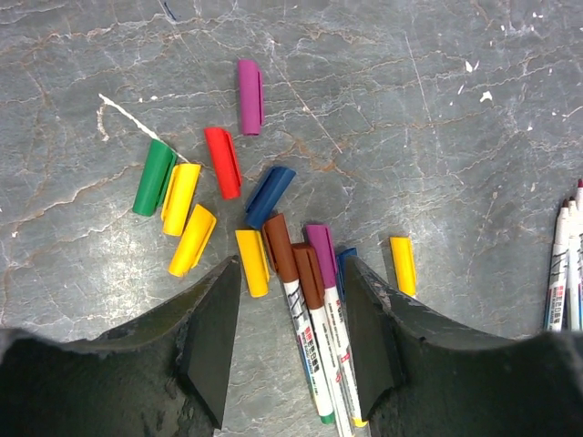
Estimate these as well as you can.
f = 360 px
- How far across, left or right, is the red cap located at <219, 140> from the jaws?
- About 4.0 centimetres to the left, I think.
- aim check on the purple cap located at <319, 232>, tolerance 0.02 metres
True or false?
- false
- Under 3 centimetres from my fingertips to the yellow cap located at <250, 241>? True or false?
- false
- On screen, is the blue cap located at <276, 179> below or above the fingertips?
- The blue cap located at <276, 179> appears above the fingertips in the photo.
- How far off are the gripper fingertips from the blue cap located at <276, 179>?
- About 7.3 centimetres from the blue cap located at <276, 179>.
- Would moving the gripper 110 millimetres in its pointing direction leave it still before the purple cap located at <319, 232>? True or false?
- false
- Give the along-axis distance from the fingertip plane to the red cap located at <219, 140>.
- 8.1 centimetres along the approach axis.
